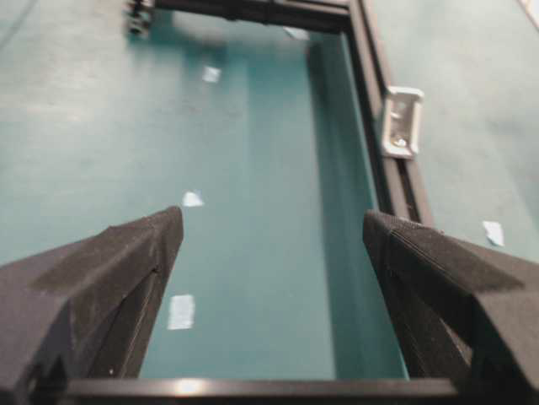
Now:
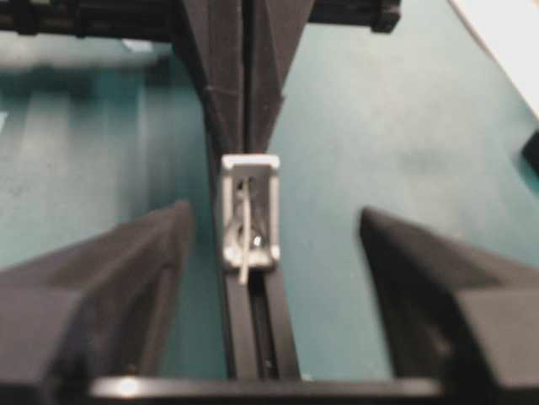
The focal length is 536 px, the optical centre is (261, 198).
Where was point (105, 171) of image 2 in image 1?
[286, 109]
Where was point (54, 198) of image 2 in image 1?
[256, 121]
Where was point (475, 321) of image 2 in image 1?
on the gripper
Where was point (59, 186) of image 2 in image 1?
[258, 115]
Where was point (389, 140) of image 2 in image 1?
[481, 112]
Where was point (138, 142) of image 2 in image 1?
[305, 94]
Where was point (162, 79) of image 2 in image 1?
[317, 58]
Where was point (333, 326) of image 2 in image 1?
[440, 213]
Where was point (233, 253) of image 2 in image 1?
[389, 145]
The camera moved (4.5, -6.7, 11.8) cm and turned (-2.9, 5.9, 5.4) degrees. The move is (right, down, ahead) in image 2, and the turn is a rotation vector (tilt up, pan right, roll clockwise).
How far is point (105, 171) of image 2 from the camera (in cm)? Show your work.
Same point in image 1: (286, 109)
Lens distortion: small
With the camera's turn undone = (286, 109) rotated by (2.9, -5.9, -5.4) degrees = (221, 81)
Disparity in x = 221 - 105 = 116 px
Pixels from centre = 221 - 261 = -40 px
Depth = (focal length · move right - pixels from centre · move ahead) / disparity = (536 · 4.5 - (-40) · 11.8) / 116 = (2412 - (-472)) / 116 = 2884 / 116 = 24.9 cm
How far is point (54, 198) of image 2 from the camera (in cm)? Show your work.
Same point in image 1: (256, 121)
Lens distortion: small
With the camera's turn undone = (256, 121) rotated by (2.9, -5.9, -5.4) degrees = (192, 96)
Disparity in x = 192 - 54 = 138 px
Pixels from centre = 192 - 261 = -69 px
Depth = (focal length · move right - pixels from centre · move ahead) / disparity = (536 · 4.5 - (-69) · 11.8) / 138 = (2412 - (-814.2)) / 138 = 3226.2 / 138 = 23.4 cm
